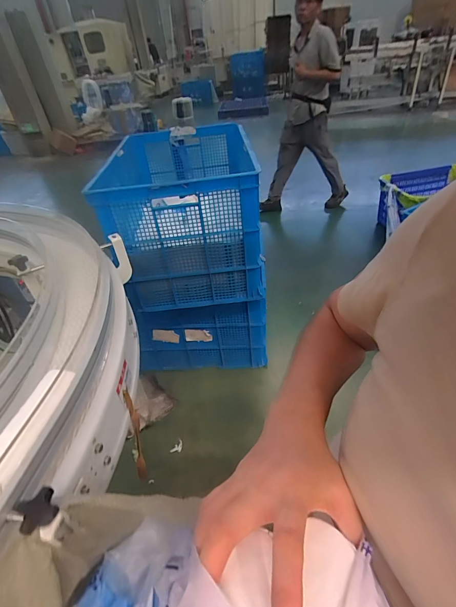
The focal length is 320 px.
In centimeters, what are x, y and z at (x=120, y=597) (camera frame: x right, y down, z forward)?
(-16.2, 44.3, 47.8)

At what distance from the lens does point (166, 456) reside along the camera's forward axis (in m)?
1.30

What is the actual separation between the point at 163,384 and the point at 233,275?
2.294 ft

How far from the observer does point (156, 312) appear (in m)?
1.28

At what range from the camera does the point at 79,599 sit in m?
0.47

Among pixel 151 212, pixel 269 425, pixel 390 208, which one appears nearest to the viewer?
pixel 269 425

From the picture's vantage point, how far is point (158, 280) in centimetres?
118.7

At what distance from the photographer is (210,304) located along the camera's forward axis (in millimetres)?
1275

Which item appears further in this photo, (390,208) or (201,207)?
(390,208)

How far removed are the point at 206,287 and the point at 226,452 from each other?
0.72m

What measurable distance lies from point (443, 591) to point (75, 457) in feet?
1.62

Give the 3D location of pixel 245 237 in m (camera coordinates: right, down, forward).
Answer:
(0.061, -0.228, 1.097)

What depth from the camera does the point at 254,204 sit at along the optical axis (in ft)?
3.40

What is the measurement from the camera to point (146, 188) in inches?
37.66

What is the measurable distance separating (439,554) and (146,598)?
48.0 cm

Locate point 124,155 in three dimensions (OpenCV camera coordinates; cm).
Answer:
(-46.6, -67.0, 143.3)

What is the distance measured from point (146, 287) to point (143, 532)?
0.81 metres

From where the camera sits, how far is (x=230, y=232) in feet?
3.58

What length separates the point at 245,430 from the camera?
1.44 m

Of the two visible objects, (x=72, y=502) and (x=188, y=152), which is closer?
(x=72, y=502)

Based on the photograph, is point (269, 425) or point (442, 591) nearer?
point (442, 591)

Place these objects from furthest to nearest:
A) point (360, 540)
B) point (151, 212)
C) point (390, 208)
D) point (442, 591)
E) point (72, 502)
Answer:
point (390, 208) > point (151, 212) > point (72, 502) > point (360, 540) > point (442, 591)

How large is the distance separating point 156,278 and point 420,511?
1.07m
